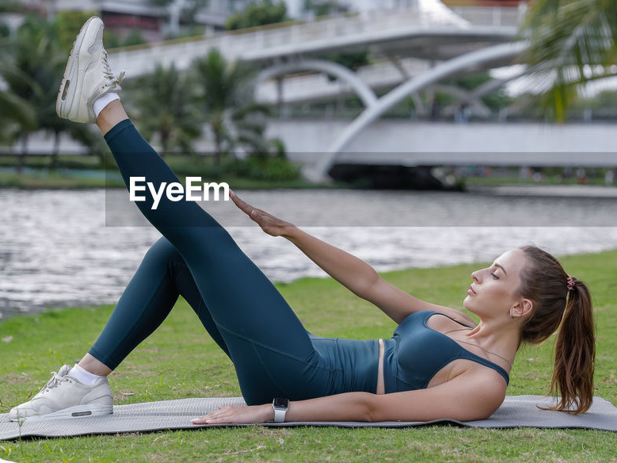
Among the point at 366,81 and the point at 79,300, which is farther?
the point at 366,81

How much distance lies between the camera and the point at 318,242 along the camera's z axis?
3.25m

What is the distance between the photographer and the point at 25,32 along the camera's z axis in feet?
136

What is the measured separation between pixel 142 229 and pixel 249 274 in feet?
59.6

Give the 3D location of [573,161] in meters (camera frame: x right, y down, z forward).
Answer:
(10.31, -2.74, 39.19)

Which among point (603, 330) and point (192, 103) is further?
point (192, 103)

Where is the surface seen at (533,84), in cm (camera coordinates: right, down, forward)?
(196, -128, 873)

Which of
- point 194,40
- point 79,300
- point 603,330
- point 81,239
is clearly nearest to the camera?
point 603,330

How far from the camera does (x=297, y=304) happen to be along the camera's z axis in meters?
8.99

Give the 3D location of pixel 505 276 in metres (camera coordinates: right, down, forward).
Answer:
(0.66, 0.15, 3.36)

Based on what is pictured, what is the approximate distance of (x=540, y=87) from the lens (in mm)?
8726

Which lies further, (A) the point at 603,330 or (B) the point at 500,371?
(A) the point at 603,330

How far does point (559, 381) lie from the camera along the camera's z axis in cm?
359

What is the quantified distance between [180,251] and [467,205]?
28.3 meters

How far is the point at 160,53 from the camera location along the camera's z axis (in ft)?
140

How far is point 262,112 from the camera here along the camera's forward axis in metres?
37.1

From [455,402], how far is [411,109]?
51.3m

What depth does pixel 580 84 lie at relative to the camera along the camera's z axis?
9153 millimetres

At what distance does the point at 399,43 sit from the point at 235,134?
31.4 feet

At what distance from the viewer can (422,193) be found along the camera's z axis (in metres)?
41.9

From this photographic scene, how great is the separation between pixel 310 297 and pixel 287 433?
629 cm

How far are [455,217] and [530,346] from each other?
19.2 m

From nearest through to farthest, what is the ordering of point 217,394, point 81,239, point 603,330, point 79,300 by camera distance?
point 217,394
point 603,330
point 79,300
point 81,239
